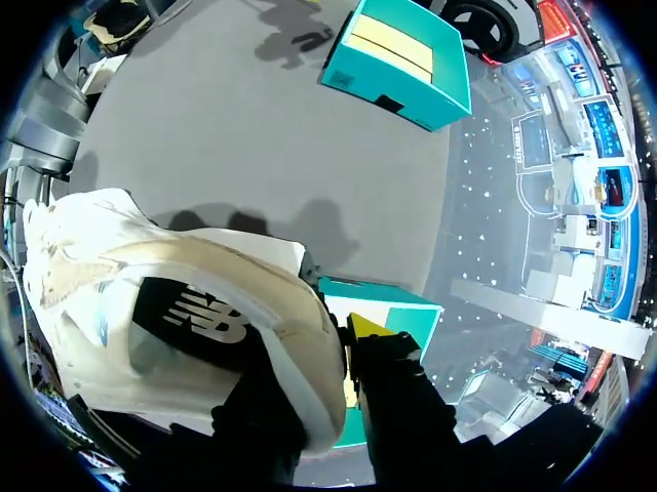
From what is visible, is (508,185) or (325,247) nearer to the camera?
(325,247)

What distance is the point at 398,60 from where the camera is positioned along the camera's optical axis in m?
0.432

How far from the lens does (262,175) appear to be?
374mm

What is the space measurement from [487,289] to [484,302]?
0.046 meters

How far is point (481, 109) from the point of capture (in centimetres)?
53.1

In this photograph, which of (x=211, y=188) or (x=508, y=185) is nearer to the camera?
(x=211, y=188)

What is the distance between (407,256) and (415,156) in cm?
23.3

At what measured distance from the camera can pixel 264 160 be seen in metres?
0.373

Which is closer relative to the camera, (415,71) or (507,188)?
(415,71)

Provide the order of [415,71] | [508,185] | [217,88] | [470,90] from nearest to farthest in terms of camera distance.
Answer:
[217,88] < [415,71] < [470,90] < [508,185]

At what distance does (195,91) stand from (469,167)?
715 millimetres

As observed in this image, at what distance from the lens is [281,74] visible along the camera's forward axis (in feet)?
1.197

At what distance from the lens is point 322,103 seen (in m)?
0.395

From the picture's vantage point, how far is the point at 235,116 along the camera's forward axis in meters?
0.349

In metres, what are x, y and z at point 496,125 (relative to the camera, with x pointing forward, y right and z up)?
(0.557, 0.600, 0.408)

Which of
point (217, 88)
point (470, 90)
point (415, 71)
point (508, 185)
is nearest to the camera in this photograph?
point (217, 88)

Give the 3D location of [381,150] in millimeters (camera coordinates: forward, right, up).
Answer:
(435, 103, 185)

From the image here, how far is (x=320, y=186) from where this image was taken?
1.328 feet

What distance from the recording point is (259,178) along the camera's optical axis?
1.225ft

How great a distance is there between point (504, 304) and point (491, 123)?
67.4cm

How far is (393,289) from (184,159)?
1.593ft

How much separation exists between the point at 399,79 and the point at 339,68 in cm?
11.6

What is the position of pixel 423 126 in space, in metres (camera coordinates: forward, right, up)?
(0.455, 0.221, 0.269)
